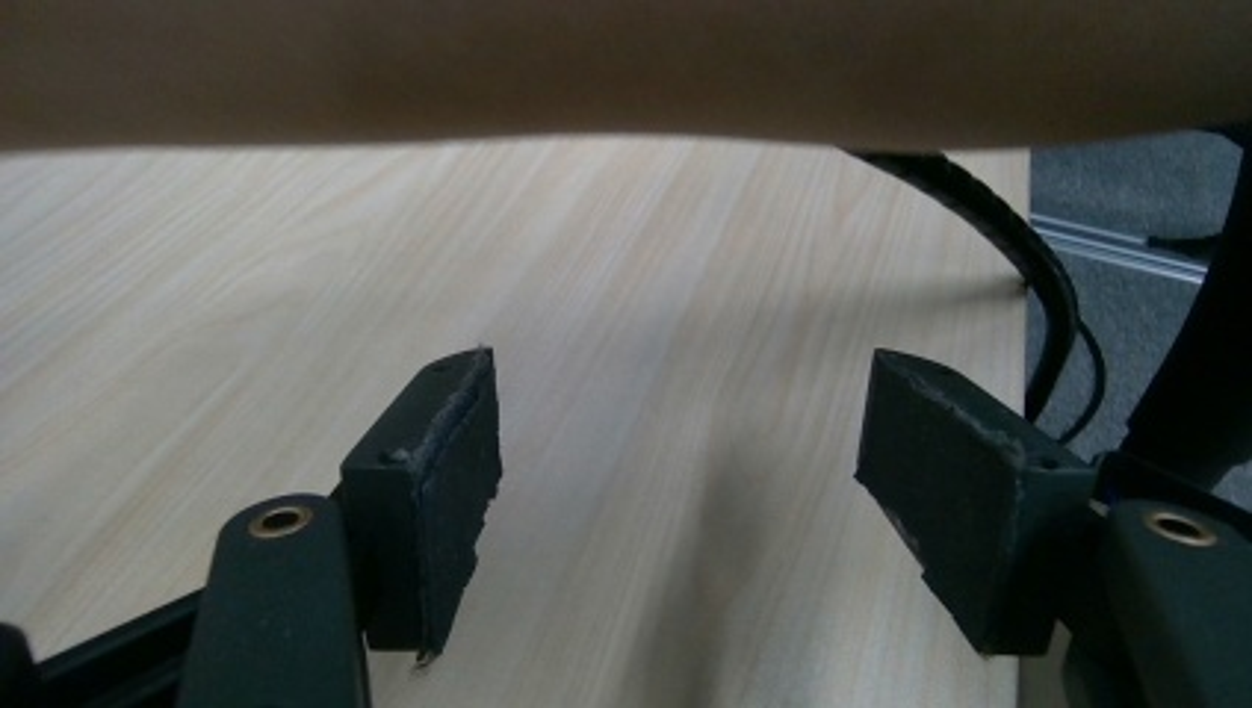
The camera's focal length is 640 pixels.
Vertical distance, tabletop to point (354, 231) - 0.0 centimeters
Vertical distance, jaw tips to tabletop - 6.6 centimeters
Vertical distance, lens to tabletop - 16.1 centimeters
